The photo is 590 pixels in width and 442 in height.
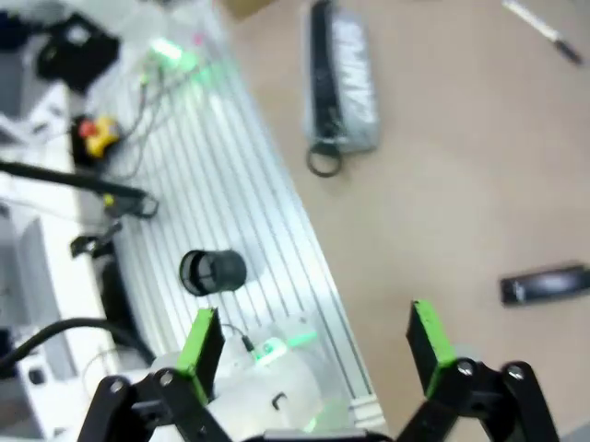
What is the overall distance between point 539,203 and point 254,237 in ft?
1.518

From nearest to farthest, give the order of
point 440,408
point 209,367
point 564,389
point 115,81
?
point 440,408 < point 209,367 < point 564,389 < point 115,81

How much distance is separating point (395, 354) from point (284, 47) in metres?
0.460

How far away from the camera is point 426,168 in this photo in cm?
38.3

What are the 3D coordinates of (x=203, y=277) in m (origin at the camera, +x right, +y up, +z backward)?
(-0.152, -0.084, -0.539)

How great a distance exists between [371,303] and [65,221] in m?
0.717

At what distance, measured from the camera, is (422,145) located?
0.386 m

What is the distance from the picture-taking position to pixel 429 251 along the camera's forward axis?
0.376 meters

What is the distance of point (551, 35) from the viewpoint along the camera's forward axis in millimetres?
321

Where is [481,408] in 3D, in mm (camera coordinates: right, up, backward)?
(59, -57, -84)

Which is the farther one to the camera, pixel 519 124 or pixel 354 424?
pixel 354 424

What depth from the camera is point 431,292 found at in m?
0.371

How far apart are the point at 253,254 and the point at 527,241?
447 mm

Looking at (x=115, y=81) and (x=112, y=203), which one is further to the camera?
(x=115, y=81)

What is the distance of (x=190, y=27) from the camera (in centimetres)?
69.2

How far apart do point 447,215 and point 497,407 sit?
32.1 centimetres

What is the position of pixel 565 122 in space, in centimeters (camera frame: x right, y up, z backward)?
(34.8, 13.4, -31.8)

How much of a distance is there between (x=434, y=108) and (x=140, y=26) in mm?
605

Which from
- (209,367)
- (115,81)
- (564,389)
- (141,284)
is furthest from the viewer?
(115,81)

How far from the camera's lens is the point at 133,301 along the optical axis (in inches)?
27.71

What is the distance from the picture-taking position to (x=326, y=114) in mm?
346

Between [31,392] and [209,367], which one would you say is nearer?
[209,367]

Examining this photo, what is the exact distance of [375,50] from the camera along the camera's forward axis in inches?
16.26
